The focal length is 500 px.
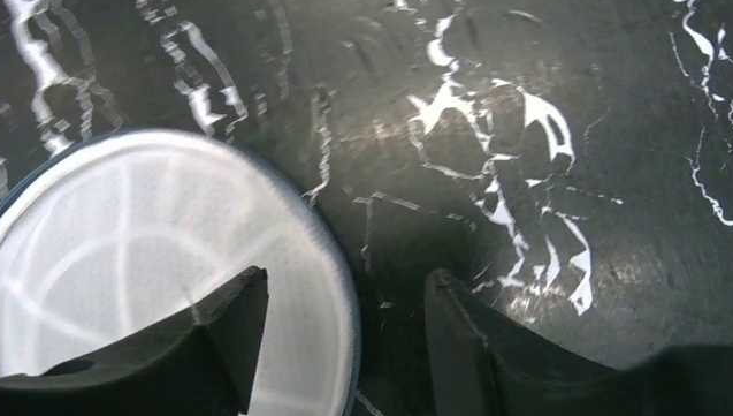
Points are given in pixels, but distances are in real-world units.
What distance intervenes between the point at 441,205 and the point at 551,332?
5.9 cm

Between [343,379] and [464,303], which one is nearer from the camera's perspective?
[464,303]

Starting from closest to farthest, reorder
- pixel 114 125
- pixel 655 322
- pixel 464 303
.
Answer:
1. pixel 464 303
2. pixel 655 322
3. pixel 114 125

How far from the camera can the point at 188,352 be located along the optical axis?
0.09m

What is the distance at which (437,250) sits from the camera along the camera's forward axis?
0.590 feet

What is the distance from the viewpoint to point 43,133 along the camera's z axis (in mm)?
204

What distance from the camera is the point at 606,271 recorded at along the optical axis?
17.1cm

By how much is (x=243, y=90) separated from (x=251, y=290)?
0.294 ft

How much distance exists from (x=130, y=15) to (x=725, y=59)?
21.4 cm

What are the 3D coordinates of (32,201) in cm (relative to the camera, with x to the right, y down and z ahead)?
(-13.0, -0.3, 19.3)

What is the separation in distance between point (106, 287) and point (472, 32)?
16.2 centimetres

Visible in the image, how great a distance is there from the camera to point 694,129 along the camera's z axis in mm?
165

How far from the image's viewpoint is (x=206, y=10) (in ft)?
0.62

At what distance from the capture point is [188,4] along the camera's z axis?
19.1 centimetres

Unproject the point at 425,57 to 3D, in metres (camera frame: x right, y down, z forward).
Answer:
(0.021, -0.053, 0.178)

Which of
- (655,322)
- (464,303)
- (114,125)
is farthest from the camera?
(114,125)

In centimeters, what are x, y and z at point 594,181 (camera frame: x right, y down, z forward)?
(7.8, -0.9, 17.0)

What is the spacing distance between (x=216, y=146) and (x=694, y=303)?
175 millimetres

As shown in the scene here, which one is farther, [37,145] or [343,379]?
[37,145]

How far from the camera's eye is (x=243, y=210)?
0.601 ft

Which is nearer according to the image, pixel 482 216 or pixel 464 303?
pixel 464 303

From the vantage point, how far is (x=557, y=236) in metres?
0.17

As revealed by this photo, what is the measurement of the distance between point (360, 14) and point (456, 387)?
0.441 feet
